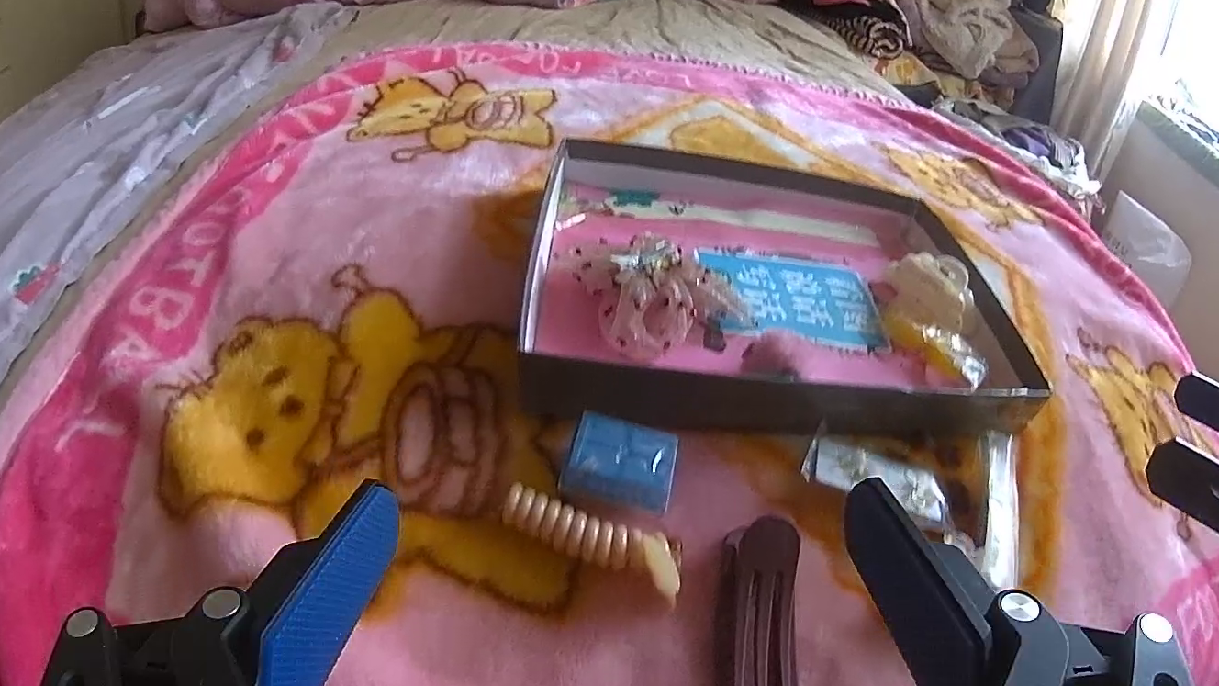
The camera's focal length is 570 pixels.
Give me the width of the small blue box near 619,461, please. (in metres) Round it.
About 0.04 metres.

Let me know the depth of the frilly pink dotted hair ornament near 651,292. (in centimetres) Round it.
About 29 centimetres.

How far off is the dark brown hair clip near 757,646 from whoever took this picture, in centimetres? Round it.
About 18 centimetres.

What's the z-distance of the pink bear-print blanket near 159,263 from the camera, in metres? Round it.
About 0.30 metres.

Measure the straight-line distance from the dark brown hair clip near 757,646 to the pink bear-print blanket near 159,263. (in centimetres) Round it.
About 43 centimetres.

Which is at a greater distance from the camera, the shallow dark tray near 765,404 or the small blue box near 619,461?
The shallow dark tray.

